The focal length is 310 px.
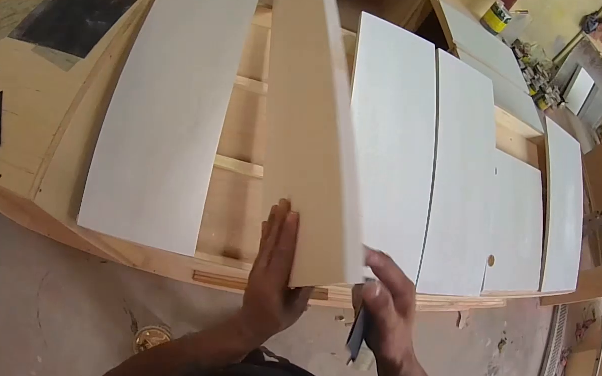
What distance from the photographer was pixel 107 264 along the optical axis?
110.4cm

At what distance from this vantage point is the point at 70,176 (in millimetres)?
436

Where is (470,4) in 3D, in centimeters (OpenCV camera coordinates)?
(122.8, -124.0, 163.4)

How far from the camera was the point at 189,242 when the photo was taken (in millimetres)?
538

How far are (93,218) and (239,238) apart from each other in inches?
11.55

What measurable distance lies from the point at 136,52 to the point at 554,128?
139.1cm

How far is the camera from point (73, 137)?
1.379 ft

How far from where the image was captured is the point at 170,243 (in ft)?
1.693

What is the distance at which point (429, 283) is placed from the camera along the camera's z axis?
2.154 ft

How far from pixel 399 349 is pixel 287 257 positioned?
0.168m

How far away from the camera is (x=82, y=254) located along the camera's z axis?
1.051 metres

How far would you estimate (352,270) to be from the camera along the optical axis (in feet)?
0.821

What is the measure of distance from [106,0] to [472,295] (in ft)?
3.883

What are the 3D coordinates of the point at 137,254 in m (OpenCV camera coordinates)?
(-0.657, 0.282, 1.112)

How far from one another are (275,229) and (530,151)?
42.58 inches

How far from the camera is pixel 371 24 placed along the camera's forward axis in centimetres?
71.7

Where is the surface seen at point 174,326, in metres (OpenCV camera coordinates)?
(-0.513, 0.593, 1.124)
